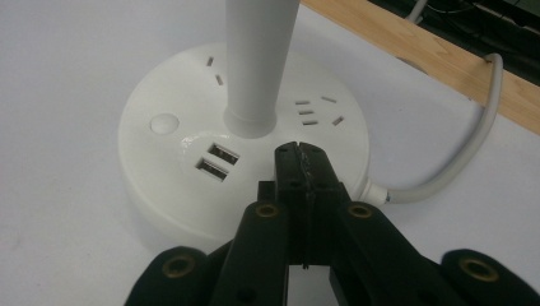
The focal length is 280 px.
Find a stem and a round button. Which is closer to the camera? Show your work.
Stem: at (259, 63), depth: about 9.3 cm
Round button: at (164, 121), depth: about 12.3 cm
Compare the depths: 9.3 < 12.3
Closer: stem
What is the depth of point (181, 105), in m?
0.13
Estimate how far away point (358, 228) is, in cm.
6.6
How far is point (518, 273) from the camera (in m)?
0.14
